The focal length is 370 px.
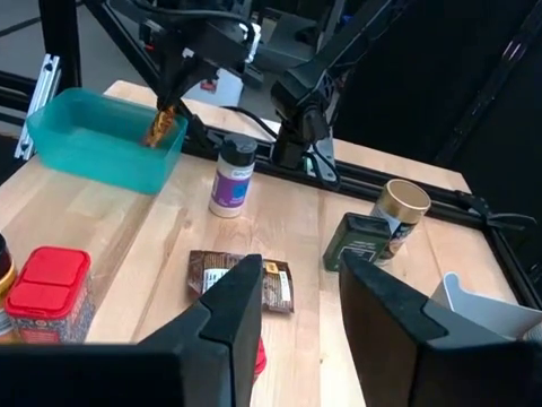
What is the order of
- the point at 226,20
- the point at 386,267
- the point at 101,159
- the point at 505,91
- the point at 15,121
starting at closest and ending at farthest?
the point at 226,20, the point at 101,159, the point at 386,267, the point at 505,91, the point at 15,121

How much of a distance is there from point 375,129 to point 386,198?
1.02 m

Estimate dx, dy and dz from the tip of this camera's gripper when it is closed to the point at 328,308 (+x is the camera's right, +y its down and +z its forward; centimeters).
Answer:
(5.9, 10.6, 32.9)

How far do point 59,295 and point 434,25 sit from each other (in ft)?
4.14

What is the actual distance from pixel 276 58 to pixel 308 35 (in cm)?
53.1

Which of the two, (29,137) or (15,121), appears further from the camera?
(15,121)

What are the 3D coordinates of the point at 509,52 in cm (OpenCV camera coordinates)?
(69.3, -43.8, 106.3)

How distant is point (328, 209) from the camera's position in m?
0.58

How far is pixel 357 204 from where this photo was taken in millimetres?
612

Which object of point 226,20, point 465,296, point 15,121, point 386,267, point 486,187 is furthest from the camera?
point 15,121

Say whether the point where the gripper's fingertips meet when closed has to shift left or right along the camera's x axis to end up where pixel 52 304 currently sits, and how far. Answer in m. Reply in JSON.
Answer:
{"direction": "left", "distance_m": 0.176}

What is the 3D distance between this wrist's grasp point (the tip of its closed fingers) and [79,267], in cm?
26.2

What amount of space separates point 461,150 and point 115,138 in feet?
3.68

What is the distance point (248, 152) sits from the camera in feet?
1.47

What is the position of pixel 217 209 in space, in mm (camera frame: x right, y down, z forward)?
(-74, 9, 503)

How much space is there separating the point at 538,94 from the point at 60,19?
1242 millimetres

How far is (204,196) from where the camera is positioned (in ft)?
1.75

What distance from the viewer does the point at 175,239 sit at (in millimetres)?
460

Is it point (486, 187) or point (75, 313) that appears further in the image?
point (486, 187)

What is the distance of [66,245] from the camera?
0.41 metres

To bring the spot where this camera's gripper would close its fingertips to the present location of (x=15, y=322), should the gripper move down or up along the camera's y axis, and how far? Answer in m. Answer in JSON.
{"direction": "down", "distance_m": 0.072}

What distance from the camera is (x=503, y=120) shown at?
1160mm

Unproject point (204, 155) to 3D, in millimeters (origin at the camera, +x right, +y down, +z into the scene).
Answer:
(-109, -79, 600)

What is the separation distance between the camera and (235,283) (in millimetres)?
82

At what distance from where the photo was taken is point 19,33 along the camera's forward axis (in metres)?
2.53

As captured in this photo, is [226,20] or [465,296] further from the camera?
[465,296]

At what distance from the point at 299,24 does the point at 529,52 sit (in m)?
2.42
